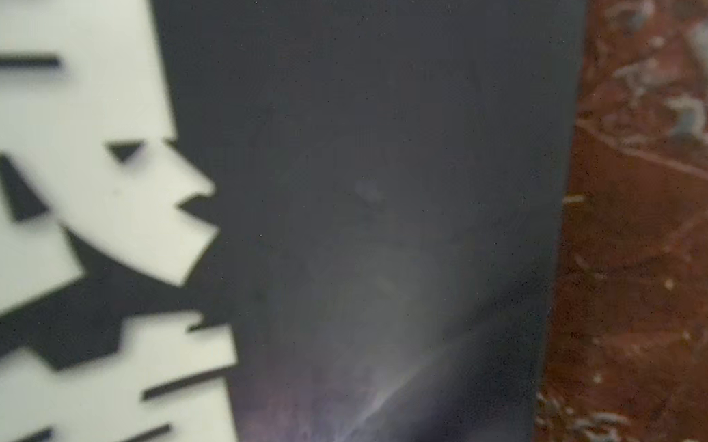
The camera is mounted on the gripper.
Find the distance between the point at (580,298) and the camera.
7.3 cm.

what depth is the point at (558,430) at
8.0 cm.

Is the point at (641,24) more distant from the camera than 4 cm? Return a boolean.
True

